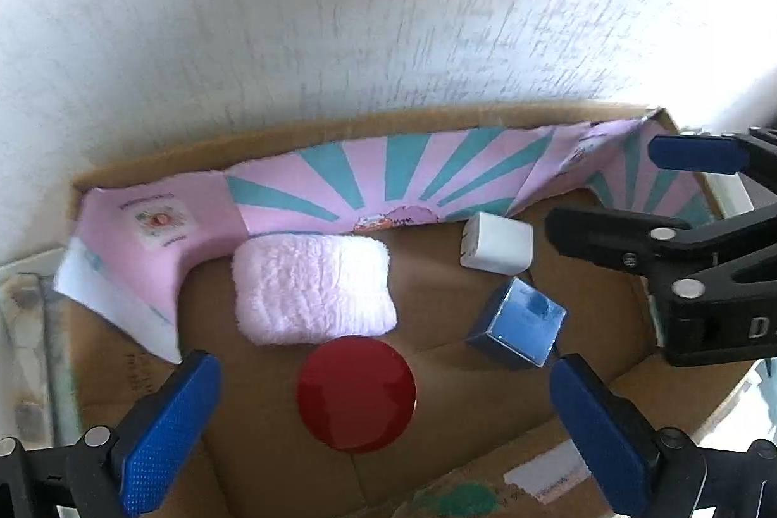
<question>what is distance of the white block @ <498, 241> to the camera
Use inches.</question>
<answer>Its depth is about 7.4 in.</answer>
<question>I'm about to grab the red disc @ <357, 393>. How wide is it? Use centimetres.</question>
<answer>Somewhere near 4.7 cm.</answer>
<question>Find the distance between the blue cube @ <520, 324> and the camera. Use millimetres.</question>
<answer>About 173 mm.</answer>
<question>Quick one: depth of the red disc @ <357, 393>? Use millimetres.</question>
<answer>Close to 143 mm.</answer>
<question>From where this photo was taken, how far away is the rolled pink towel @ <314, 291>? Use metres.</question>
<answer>Close to 0.162 m.</answer>
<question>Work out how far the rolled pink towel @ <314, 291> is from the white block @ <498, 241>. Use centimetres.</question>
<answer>The distance is about 9.2 cm.</answer>
